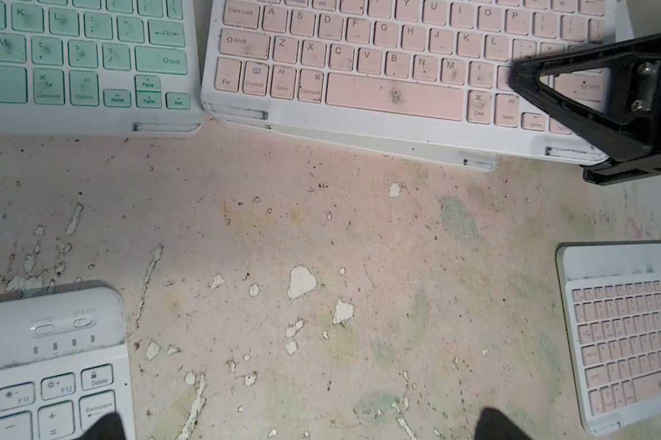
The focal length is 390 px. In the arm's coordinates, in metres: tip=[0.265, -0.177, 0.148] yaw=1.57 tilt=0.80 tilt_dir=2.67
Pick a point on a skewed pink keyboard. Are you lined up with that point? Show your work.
Skewed pink keyboard: at (356, 25)
Where the gripper would land if lowered vertically: (200, 334)
Error right in the image ≈ 0.073 m
Error up in the image ≈ 0.168 m
Image right, in the arm's axes = (cos(yaw), sin(yaw)) = (cos(1.57), sin(1.57)) = (0.001, 1.000)
Image up, in the arm's axes = (-sin(yaw), cos(yaw)) = (-1.000, 0.001)
Move = error right * image right + error up * image up = 0.073 * (0.001, 1.000) + 0.168 * (-1.000, 0.001) = (-0.168, 0.073) m
Goal = tip + move = (0.265, -0.177) + (-0.168, 0.073) = (0.097, -0.104) m
Distance to move = sqrt((-0.168)^2 + 0.073^2) = 0.183 m
Lined up (within 0.02 m)? 0.183 >= 0.02, so no
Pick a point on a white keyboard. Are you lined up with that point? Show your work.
White keyboard: at (645, 347)
Where the gripper would land if lowered vertically: (200, 334)
Error right in the image ≈ 0.416 m
Error up in the image ≈ -0.033 m
Image right, in the arm's axes = (cos(yaw), sin(yaw)) = (cos(1.57), sin(1.57)) = (0.001, 1.000)
Image up, in the arm's axes = (-sin(yaw), cos(yaw)) = (-1.000, 0.001)
Move = error right * image right + error up * image up = 0.416 * (0.001, 1.000) + (-0.033) * (-1.000, 0.001) = (0.033, 0.416) m
Goal = tip + move = (0.265, -0.177) + (0.033, 0.416) = (0.298, 0.239) m
Distance to move = sqrt(0.033^2 + 0.416^2) = 0.417 m
Lined up (within 0.02 m)? 0.417 >= 0.02, so no
